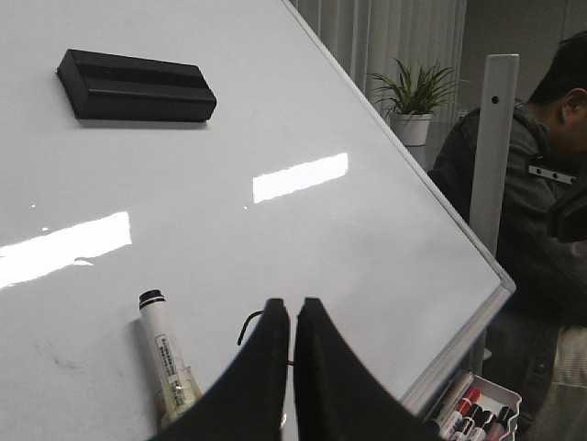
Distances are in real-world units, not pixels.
the spot at 359,107 to the spot at 9,51 straight line = 42.3 cm
the spot at 9,51 observed depth = 35.3 cm
the spot at 392,375/the spot at 359,107 closer to camera = the spot at 392,375
the spot at 204,375 depth (from camera) = 29.1 cm
viewer distance to the spot at 266,260 = 37.7 cm
